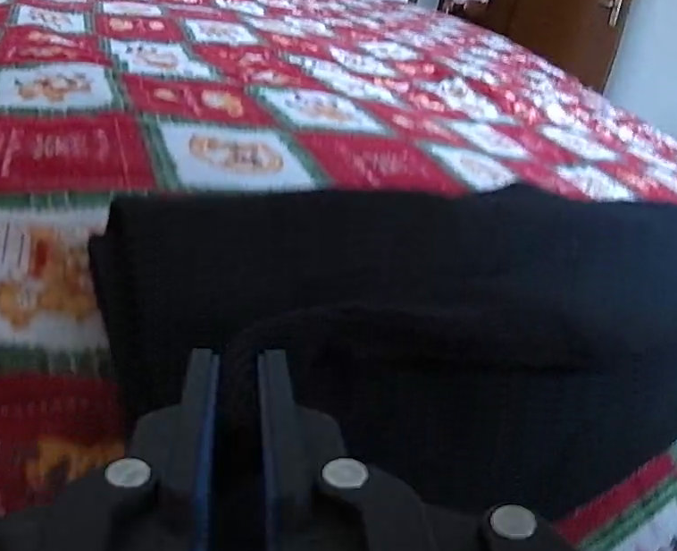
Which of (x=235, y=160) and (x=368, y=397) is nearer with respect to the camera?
(x=368, y=397)

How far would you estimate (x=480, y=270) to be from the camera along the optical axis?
0.219 metres

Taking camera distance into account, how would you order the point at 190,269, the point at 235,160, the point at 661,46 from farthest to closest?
the point at 661,46
the point at 235,160
the point at 190,269

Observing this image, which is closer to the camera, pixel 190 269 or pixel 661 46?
pixel 190 269

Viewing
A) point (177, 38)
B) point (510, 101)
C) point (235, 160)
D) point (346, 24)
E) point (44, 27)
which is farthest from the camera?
point (346, 24)

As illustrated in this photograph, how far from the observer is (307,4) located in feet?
3.484

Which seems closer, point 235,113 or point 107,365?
point 107,365

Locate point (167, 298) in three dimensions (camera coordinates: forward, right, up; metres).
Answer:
(0.145, -0.047, -0.007)

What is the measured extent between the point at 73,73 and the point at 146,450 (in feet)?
1.058

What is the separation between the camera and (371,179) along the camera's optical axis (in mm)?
307

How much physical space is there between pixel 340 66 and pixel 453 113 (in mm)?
144

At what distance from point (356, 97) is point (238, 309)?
0.350 metres

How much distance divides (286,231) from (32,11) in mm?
489

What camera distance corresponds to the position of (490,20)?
124.68 inches

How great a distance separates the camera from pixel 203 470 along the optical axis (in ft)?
0.258

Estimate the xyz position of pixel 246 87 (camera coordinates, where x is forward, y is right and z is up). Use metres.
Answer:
(0.401, -0.068, 0.145)

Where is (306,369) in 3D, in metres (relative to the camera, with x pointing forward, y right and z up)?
(0.148, -0.008, -0.026)

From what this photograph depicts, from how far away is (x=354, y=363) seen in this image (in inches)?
6.15

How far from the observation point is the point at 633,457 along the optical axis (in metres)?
0.200

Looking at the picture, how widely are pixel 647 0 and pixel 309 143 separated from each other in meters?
2.871

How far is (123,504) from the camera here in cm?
6.7

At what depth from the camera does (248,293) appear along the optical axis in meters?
0.158

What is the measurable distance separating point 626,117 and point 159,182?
1.052 metres
